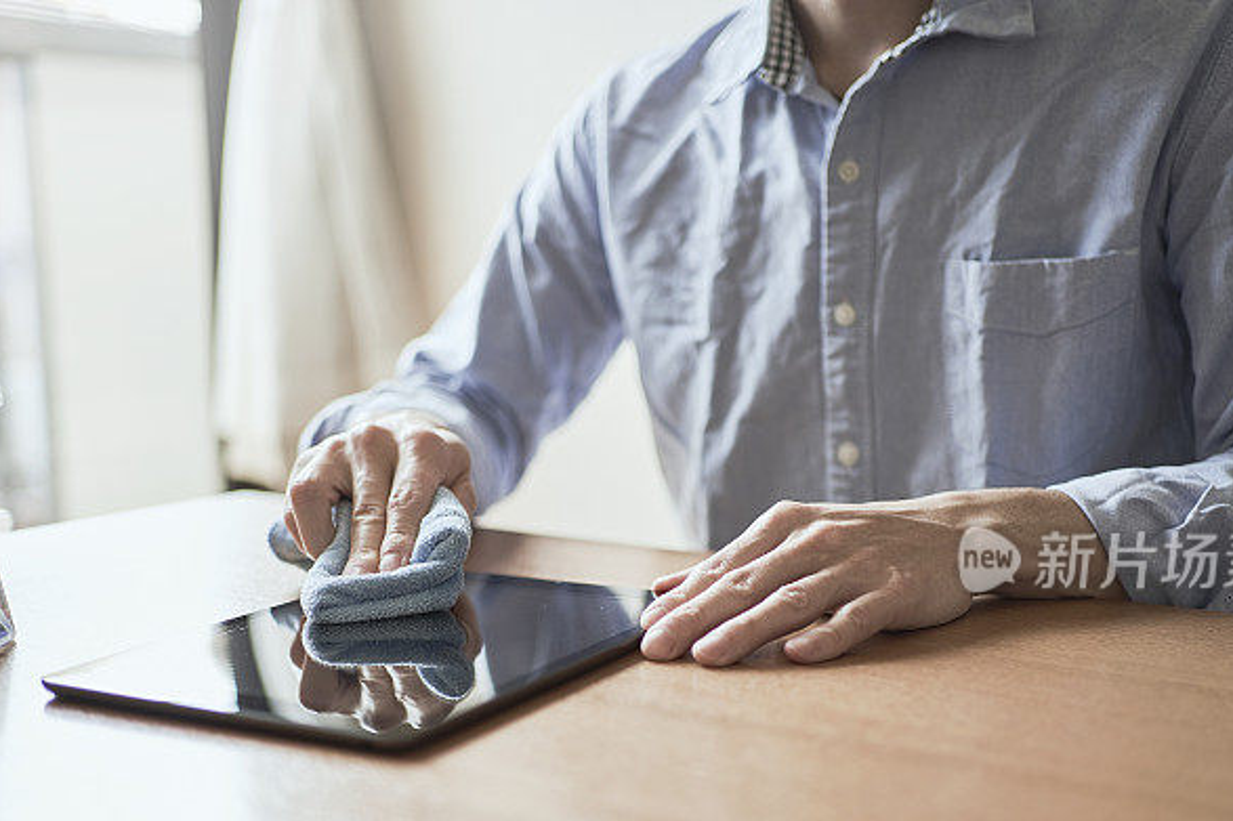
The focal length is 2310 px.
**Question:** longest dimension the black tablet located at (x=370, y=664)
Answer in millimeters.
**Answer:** About 247 millimeters

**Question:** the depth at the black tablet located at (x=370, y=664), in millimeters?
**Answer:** About 978 millimeters

